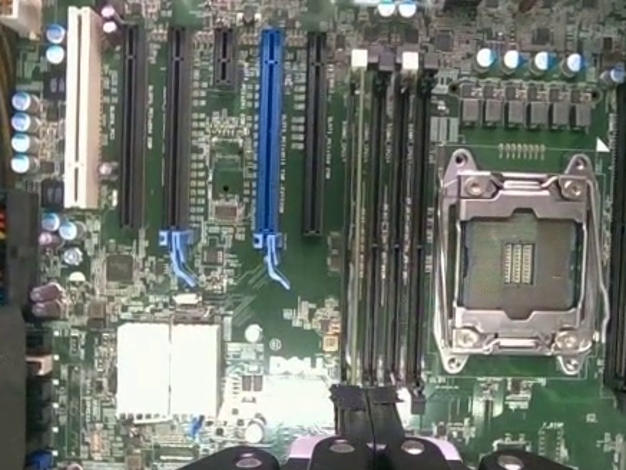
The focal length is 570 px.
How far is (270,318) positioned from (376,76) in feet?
0.394

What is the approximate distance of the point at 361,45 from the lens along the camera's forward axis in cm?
25.6

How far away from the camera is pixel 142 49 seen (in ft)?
0.835

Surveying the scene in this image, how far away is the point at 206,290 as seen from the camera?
261 mm

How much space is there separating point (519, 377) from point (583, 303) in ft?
0.151

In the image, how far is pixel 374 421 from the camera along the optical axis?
0.417 feet

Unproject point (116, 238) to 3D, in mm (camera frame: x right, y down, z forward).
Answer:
(-89, 2, 261)

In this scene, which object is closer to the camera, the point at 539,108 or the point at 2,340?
the point at 2,340

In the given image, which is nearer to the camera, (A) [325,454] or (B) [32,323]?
(A) [325,454]

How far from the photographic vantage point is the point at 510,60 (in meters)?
0.246

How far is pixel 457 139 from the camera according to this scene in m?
0.257

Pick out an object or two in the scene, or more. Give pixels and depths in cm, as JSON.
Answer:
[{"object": "socket", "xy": [516, 255], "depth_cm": 25.5}, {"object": "pale strip", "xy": [357, 227], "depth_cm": 25.6}]

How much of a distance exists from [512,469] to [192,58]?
220 mm

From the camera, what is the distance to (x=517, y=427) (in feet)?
0.855

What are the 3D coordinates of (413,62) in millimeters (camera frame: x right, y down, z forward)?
(43, -73, 237)

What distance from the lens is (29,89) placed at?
25.9cm

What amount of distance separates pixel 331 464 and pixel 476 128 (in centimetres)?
19.3
